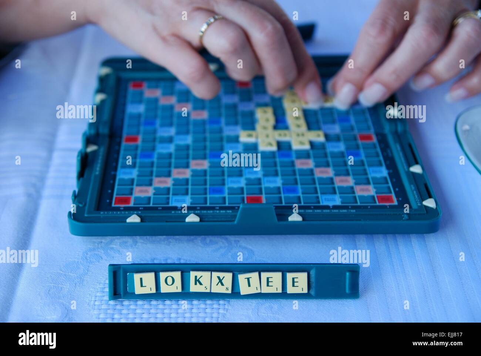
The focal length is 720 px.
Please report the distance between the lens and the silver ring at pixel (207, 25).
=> Approximately 44.1 cm.
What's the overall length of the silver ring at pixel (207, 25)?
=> Approximately 1.9 cm.
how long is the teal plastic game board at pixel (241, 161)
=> Approximately 20.7 cm.
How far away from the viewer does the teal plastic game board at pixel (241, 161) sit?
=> Approximately 43.4 cm.
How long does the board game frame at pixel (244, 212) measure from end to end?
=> Approximately 20.3 cm.
